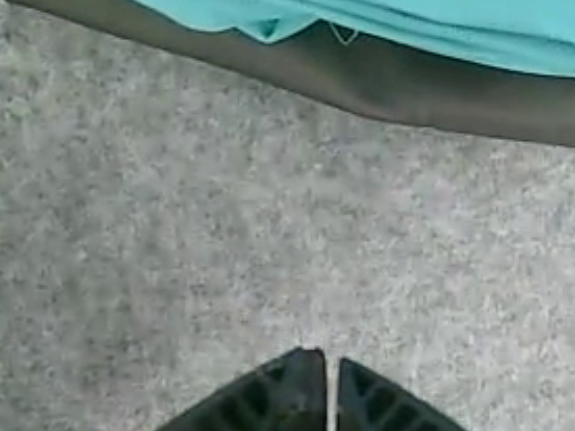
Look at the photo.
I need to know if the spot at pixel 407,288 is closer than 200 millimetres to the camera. no
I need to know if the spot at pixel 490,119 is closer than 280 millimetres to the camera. yes
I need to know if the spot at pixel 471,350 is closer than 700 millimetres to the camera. yes
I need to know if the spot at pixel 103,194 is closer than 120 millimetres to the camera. no
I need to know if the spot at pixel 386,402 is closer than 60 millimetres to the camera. no
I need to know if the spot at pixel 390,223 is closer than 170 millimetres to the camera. no
